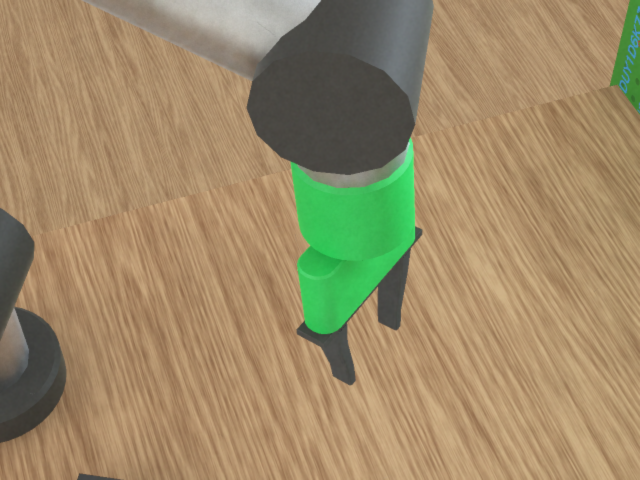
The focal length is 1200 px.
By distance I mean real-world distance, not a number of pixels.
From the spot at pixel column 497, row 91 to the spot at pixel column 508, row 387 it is 53.7 in.
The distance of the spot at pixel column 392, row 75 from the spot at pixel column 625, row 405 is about 18.6 in.
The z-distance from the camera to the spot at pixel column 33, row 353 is 38.0 in.
